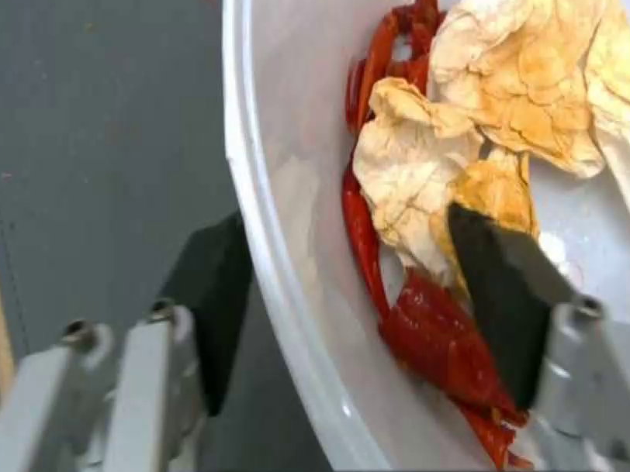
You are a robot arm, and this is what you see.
[INFO] viewer distance to the spot at pixel (27, 294): 0.131 m
[INFO] d(the spot at pixel (64, 272), the spot at pixel (197, 197)): 0.054 m
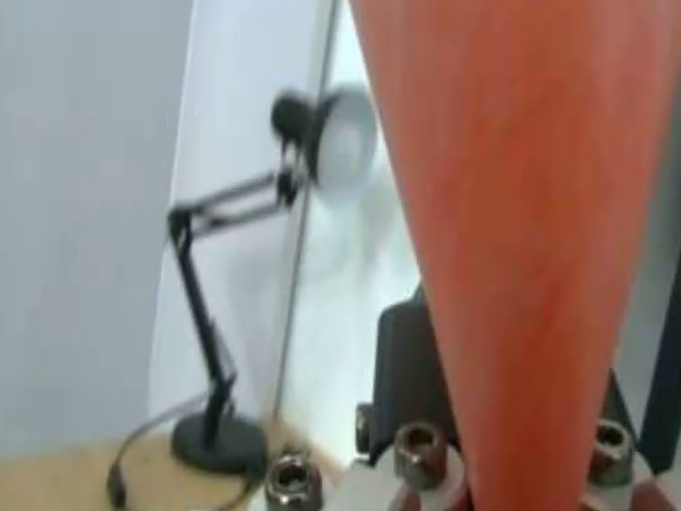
[INFO] viewer distance to the spot at pixel (143, 369): 1.428 m
[INFO] d(the spot at pixel (320, 390), the spot at pixel (168, 352)): 0.439 m
